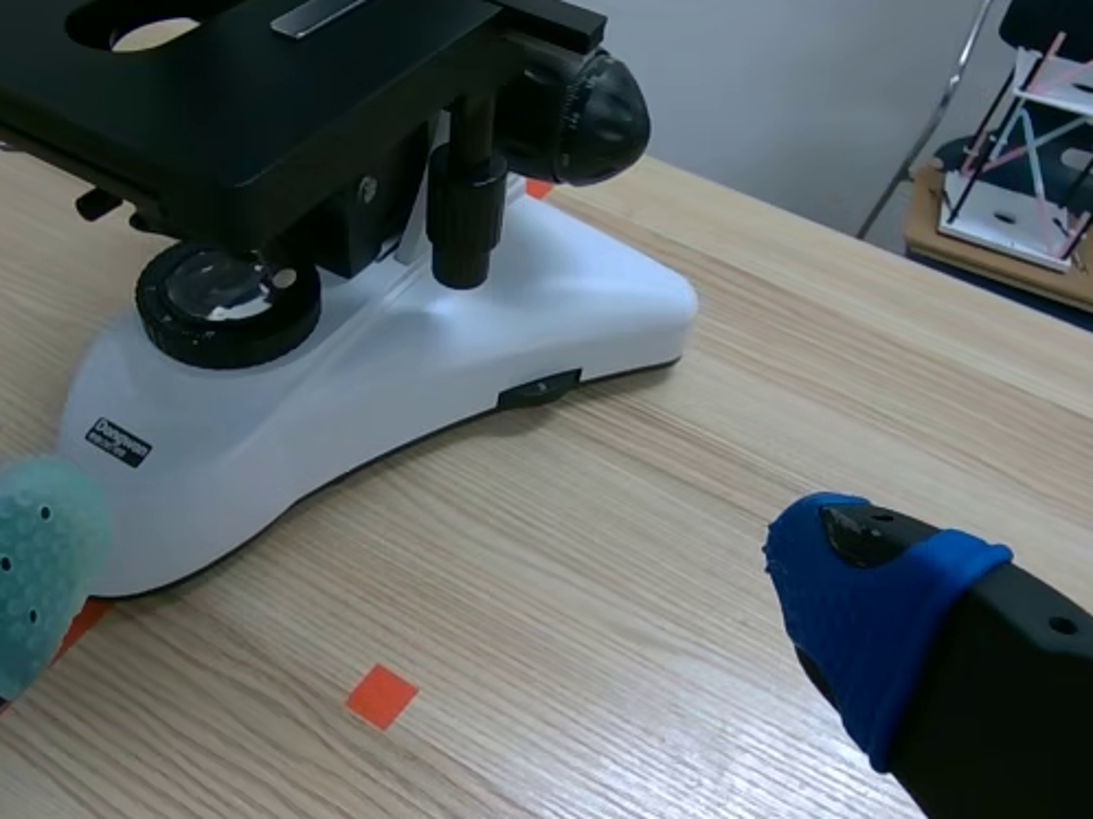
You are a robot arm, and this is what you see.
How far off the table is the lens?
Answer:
About 29.5 centimetres.
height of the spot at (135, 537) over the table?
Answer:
About 3.8 centimetres.
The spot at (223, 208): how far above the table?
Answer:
About 18.1 centimetres.
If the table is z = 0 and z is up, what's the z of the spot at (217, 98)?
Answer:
About 18.6 centimetres.
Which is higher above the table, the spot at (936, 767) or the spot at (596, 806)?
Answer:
The spot at (936, 767).
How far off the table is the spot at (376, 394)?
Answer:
About 5.1 centimetres.
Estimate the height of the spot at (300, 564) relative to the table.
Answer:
About 0.0 centimetres.
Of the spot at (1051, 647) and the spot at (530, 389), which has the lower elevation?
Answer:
The spot at (530, 389).
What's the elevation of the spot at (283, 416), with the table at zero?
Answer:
About 6.2 centimetres.
